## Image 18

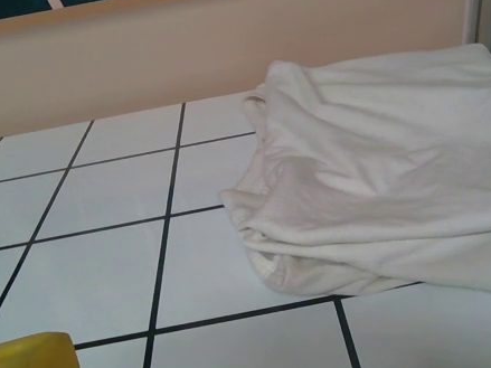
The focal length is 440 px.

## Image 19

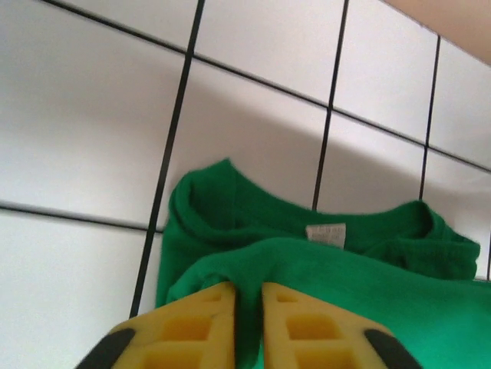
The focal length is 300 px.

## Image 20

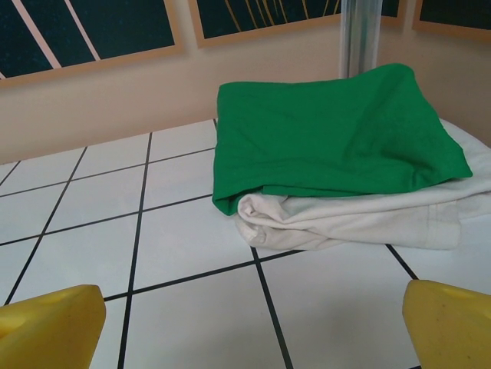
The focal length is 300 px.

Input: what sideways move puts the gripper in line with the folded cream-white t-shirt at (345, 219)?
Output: 7 cm to the right
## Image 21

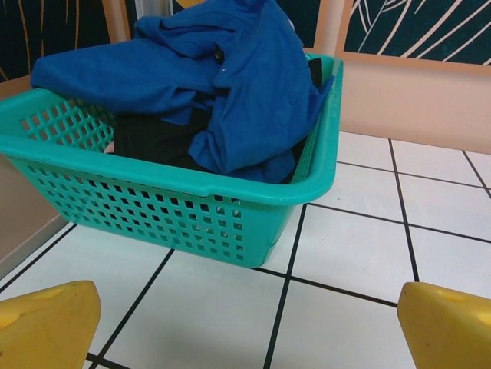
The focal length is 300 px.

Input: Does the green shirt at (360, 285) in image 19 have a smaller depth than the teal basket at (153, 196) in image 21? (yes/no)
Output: Yes
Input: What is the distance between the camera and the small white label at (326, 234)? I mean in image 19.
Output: 20 cm
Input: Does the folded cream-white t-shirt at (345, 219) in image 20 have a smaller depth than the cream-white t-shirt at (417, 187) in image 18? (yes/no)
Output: Yes
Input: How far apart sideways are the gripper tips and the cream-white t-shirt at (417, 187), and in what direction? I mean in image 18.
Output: 8 cm to the right
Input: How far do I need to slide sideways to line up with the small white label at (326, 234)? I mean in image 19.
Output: 5 cm to the right
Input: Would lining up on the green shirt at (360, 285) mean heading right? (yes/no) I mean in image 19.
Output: Yes
